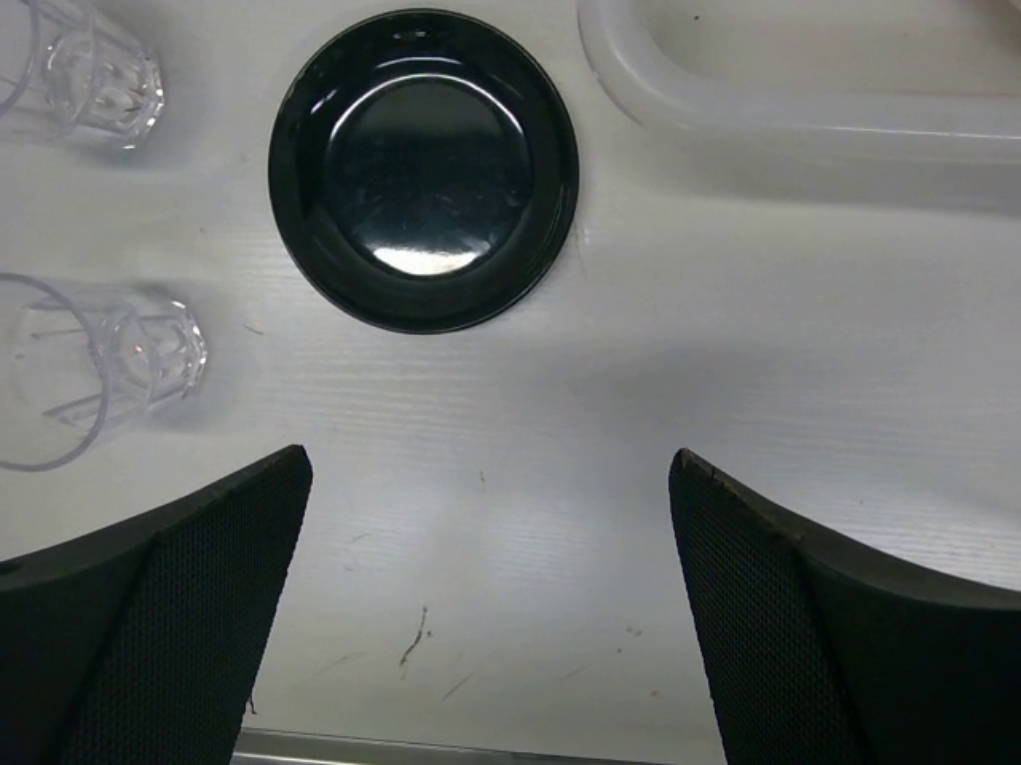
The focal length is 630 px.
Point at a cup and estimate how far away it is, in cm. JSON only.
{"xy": [72, 381], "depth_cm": 34.5}
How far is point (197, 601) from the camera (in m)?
0.097
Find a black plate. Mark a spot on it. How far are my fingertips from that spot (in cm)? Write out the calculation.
Where the fingertips would meet: at (484, 458), depth ≈ 14.9 cm
Black plate: at (423, 150), depth ≈ 30.6 cm
Ahead = object depth − fingertip depth = 30.6 − 14.9 = 15.7 cm
Right of the fingertips ≈ -3.7 cm
Down from the fingertips ≈ -13.3 cm
Total distance = √(ahead² + right² + down²) = √(15.7² + (-3.7)² + (-13.3)²) = 20.9 cm
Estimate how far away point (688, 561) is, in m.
0.130
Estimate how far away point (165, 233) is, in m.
0.329
